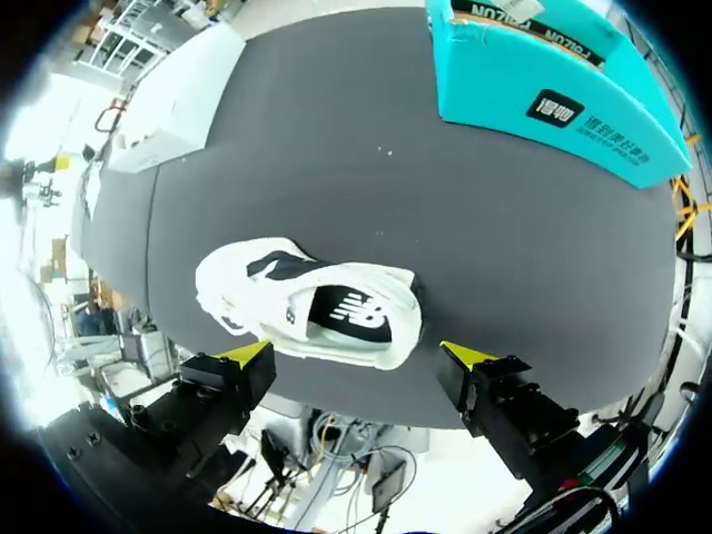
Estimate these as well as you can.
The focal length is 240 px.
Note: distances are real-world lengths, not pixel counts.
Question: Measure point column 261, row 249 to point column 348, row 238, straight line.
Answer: About 10.2 cm

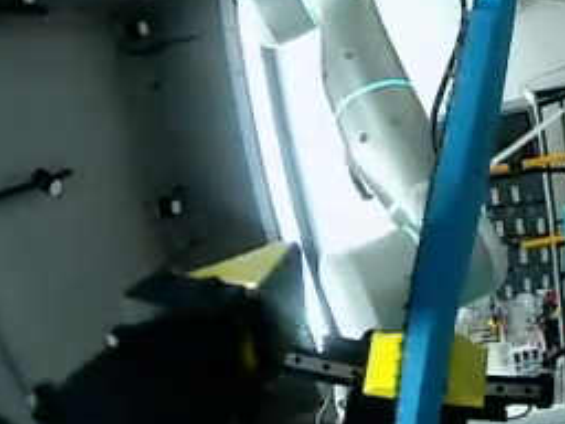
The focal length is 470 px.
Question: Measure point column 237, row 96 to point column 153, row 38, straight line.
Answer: About 90.1 cm

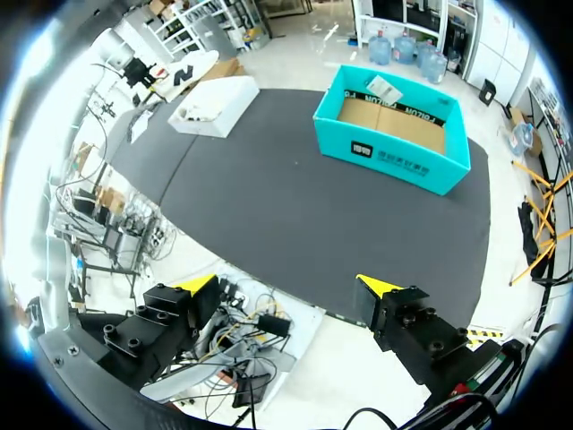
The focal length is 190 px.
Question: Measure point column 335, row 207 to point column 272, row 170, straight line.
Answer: About 22.6 cm

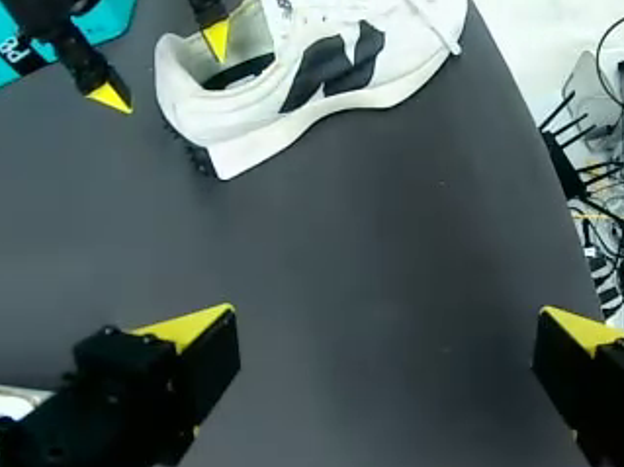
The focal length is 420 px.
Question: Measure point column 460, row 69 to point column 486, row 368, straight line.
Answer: About 26.5 cm

